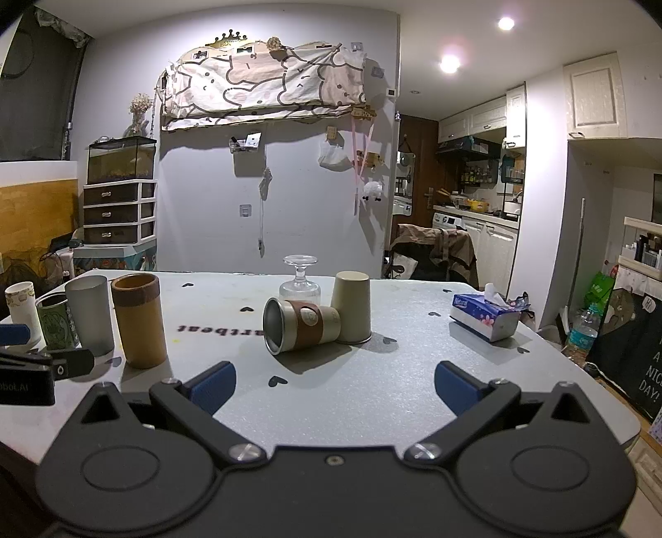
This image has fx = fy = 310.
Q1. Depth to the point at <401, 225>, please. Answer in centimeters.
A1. Its depth is about 137.0 centimeters.

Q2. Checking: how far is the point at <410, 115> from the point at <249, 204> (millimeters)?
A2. The distance is about 2632 millimeters.

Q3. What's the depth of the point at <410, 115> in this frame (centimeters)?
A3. That's 303.9 centimeters.

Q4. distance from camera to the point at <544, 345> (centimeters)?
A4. The depth is 49.5 centimeters.

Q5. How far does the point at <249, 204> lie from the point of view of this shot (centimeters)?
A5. The depth is 130.9 centimeters.

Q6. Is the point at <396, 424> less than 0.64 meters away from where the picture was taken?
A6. yes

